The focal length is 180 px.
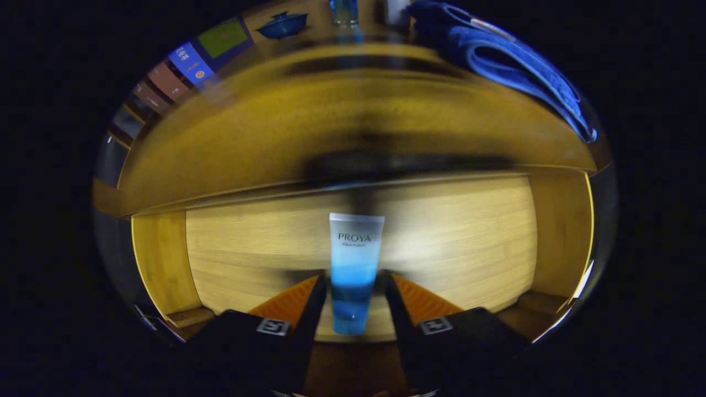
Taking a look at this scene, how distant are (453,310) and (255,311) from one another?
10.2 centimetres

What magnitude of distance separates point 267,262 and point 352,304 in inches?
3.06

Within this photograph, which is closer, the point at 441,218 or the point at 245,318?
the point at 245,318

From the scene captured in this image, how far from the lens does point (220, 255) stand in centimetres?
13.3

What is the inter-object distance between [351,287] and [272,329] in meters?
0.068

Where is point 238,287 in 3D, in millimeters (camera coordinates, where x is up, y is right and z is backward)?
(-91, -115, -130)

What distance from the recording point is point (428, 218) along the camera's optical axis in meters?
0.122

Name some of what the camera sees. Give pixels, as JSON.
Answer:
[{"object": "glass", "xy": [344, 11]}, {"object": "folded blue towel", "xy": [513, 60]}, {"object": "dark blue lidded pot", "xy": [283, 25]}, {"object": "white-and-blue cosmetic tube", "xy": [357, 242]}, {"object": "open drawer", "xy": [458, 236]}]

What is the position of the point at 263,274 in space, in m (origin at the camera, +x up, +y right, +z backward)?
(-0.068, -0.080, -0.129)

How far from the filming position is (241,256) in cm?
13.1

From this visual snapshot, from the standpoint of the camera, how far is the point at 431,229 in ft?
0.398

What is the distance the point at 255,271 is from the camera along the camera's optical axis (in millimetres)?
130

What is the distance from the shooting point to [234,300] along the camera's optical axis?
0.129 m

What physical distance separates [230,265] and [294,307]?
0.104m

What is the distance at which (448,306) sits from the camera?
0.072 meters

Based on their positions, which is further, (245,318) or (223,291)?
(223,291)

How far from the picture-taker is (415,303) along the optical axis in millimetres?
81
